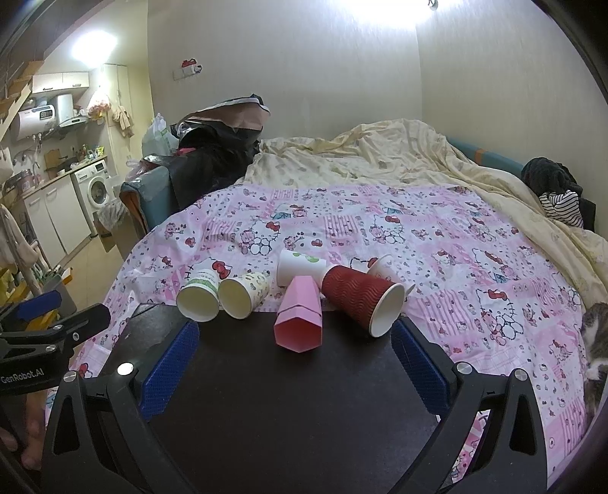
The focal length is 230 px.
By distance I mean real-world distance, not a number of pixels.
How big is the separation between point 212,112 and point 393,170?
3.423ft

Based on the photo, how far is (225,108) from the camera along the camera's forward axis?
3.467 feet

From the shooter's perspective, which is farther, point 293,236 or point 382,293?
point 293,236

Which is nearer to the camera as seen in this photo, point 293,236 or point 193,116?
point 293,236

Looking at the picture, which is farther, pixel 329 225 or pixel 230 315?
pixel 329 225

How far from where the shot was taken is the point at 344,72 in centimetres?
124.4

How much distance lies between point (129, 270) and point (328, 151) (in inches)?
49.73

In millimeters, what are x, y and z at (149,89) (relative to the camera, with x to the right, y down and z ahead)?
(-2128, -2398, 2308)

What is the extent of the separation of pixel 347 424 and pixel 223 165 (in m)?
1.18

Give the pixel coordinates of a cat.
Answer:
(594, 341)

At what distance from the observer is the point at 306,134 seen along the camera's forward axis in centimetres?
149.6

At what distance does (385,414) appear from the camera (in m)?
0.22

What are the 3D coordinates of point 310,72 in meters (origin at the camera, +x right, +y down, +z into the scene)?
(0.112, -1.234, 1.252)

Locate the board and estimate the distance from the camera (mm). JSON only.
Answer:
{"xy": [288, 398], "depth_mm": 251}

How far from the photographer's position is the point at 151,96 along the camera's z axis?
1.25 meters

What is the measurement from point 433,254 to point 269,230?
0.41 metres

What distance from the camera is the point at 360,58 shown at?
3.865ft

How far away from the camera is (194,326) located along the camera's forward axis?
107 mm

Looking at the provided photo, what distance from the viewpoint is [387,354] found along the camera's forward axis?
0.29m
